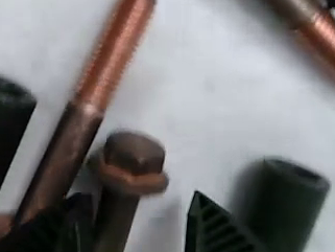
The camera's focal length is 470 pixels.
Not the pixel distance, the real one: how far is the spot at (126, 189) from the spot at (266, 214) in inches?
1.5
Quick one: depth of the spot at (262, 147) in inches?
5.5
Is the spot at (123, 224) nearer than 8 inches to the camera or not?
Yes.
